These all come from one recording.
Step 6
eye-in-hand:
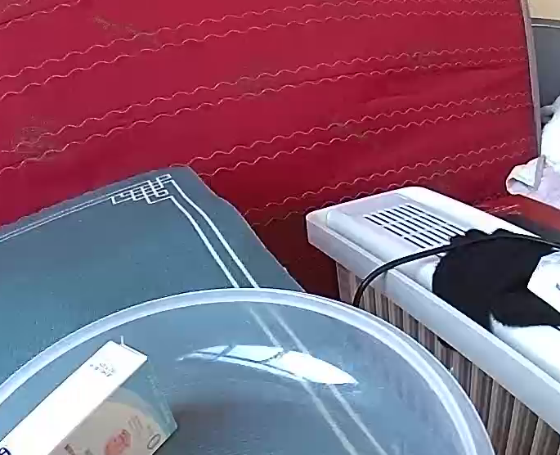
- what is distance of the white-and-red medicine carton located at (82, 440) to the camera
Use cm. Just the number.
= 16.2
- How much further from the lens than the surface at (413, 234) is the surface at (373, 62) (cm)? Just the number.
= 19.1
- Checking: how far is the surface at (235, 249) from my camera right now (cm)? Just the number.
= 37.9
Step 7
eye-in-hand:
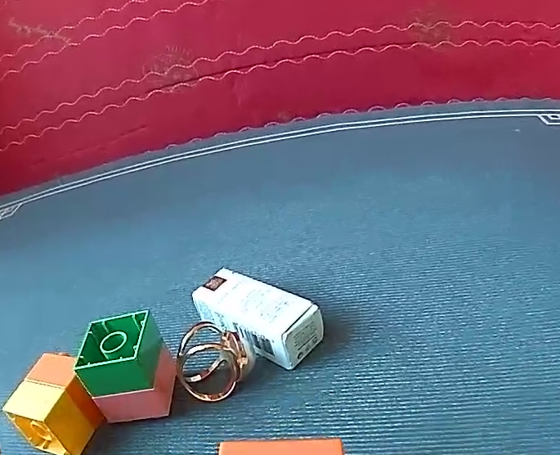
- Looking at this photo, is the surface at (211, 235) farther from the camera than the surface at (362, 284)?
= Yes.
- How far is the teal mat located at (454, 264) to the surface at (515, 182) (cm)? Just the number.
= 11.9
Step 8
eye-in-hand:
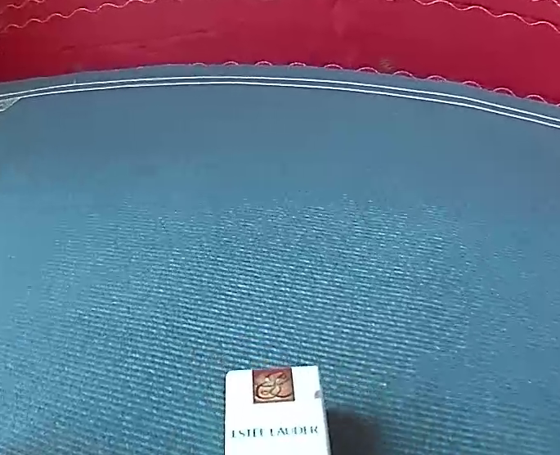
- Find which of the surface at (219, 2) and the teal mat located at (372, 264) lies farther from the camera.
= surface at (219, 2)
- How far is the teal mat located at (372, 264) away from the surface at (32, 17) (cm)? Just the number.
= 49.1
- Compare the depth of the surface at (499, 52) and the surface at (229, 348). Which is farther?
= surface at (499, 52)
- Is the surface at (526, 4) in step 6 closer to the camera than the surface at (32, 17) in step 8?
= No.
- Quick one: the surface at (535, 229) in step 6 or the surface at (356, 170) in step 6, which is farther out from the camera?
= surface at (356, 170) in step 6
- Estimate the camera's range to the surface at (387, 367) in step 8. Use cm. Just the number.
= 14.9
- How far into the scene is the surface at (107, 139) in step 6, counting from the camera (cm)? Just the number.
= 66.2
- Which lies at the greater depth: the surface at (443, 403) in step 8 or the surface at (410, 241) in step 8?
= surface at (410, 241) in step 8
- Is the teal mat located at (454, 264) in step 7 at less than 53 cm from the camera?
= Yes.
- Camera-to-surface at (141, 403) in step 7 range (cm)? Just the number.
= 20.3
